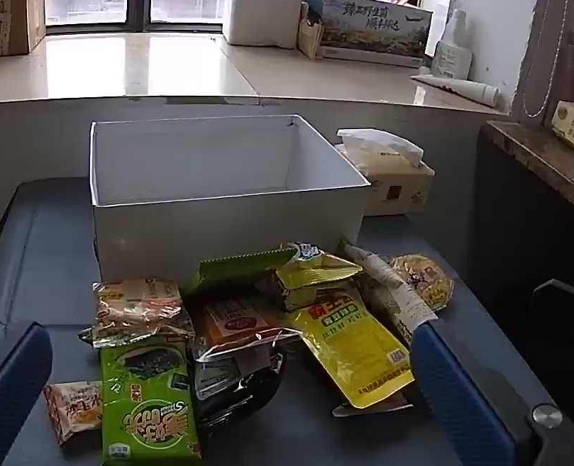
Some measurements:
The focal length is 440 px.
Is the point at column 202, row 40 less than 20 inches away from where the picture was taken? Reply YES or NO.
NO
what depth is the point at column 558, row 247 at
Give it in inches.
46.9 inches
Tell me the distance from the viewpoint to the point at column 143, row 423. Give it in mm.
297 millimeters
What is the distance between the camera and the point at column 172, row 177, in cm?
59.4 centimeters
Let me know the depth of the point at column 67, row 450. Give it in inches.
11.2 inches
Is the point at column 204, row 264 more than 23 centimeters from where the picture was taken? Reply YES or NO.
YES
